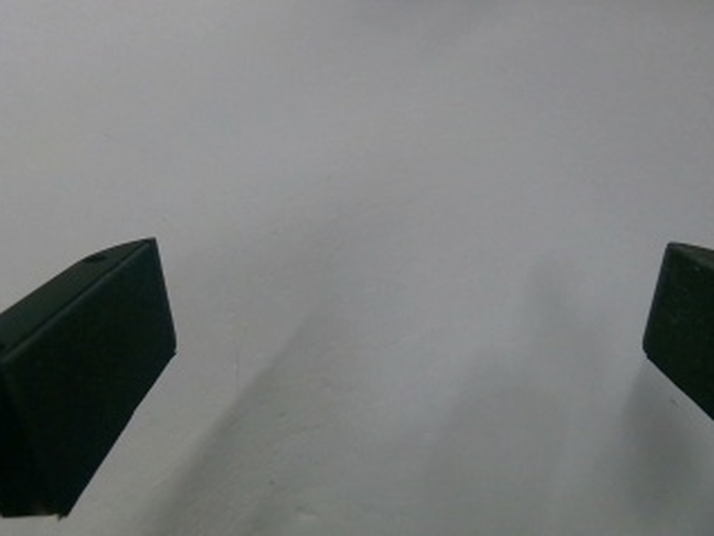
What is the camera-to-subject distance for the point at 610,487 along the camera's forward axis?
0.102m

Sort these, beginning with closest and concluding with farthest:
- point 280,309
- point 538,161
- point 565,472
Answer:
point 565,472
point 280,309
point 538,161

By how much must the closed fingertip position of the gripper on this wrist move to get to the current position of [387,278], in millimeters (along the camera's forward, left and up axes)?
(25, 6, -1)

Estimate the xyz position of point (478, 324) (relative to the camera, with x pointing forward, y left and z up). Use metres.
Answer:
(0.126, -0.032, -0.015)

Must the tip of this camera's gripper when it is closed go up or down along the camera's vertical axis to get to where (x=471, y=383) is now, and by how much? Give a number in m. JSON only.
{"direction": "down", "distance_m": 0.026}

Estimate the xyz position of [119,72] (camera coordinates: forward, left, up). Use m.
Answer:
(0.204, 0.098, 0.081)

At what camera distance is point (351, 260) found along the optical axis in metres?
0.141

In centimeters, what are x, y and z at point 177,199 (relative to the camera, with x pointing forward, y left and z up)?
(16.0, 5.9, 2.2)

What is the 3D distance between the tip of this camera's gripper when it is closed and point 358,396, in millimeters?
33

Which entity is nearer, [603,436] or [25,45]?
[603,436]

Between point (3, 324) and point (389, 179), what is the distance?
114mm

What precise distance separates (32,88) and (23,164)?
0.047 metres

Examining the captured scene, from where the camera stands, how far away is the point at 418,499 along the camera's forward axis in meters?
0.105

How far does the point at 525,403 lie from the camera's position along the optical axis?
114 mm

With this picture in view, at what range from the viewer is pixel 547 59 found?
182 mm

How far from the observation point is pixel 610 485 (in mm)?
102

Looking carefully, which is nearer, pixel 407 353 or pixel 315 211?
pixel 407 353

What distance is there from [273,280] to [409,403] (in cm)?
5.2

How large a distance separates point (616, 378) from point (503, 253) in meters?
0.044

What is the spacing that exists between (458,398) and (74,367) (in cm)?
8.2

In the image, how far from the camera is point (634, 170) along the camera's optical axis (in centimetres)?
14.9

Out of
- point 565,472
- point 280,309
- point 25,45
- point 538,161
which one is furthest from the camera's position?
point 25,45

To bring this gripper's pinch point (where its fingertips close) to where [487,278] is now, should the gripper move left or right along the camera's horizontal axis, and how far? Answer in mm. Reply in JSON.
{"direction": "right", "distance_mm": 22}

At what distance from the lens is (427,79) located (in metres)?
0.182

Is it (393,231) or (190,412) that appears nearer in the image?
(190,412)

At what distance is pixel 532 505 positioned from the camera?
10.2cm
